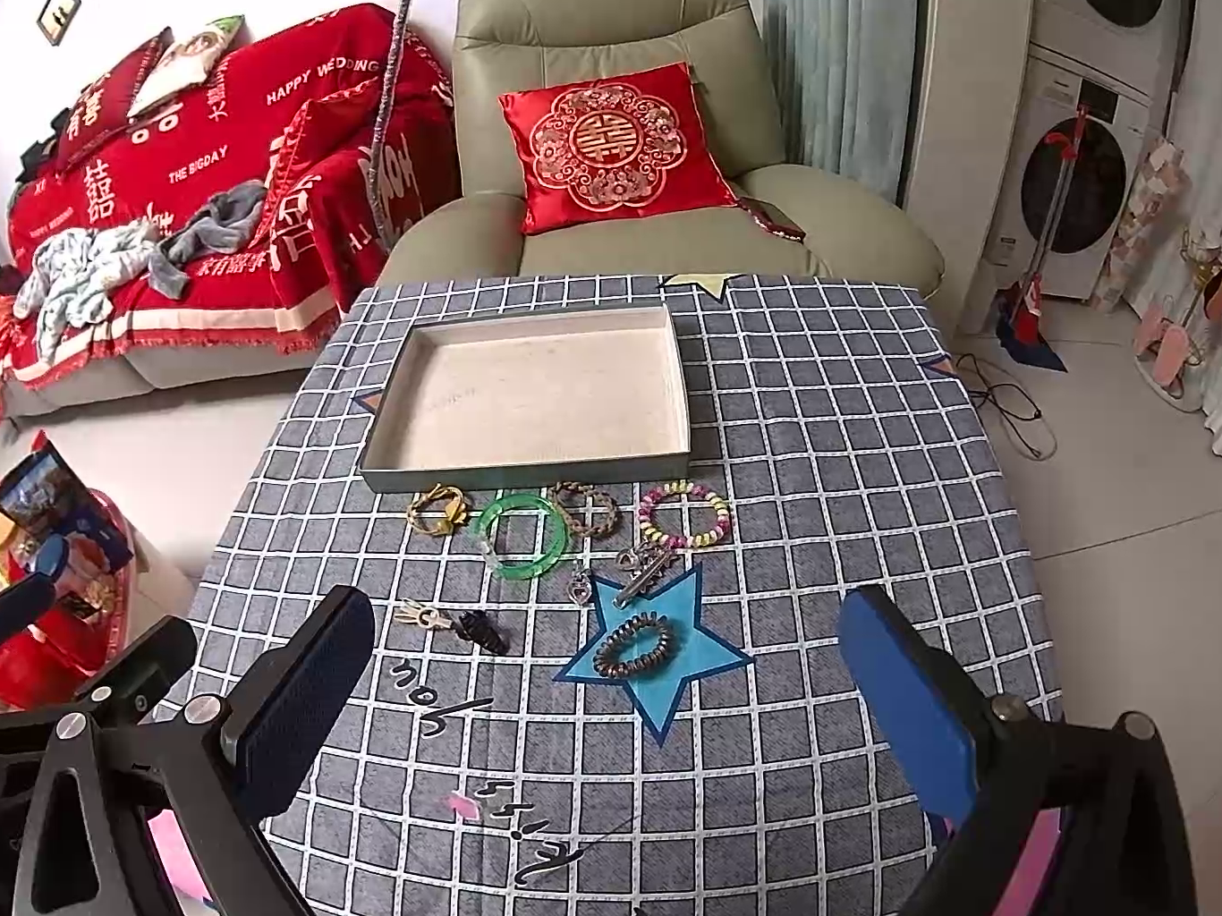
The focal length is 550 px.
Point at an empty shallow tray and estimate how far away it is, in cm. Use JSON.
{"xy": [530, 471], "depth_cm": 45.5}
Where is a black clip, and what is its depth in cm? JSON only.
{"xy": [481, 628], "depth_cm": 36.7}
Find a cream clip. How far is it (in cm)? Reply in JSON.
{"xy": [421, 615], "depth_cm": 39.5}
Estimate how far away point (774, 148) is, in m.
1.162
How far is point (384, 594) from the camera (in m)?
0.412
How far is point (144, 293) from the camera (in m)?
1.114
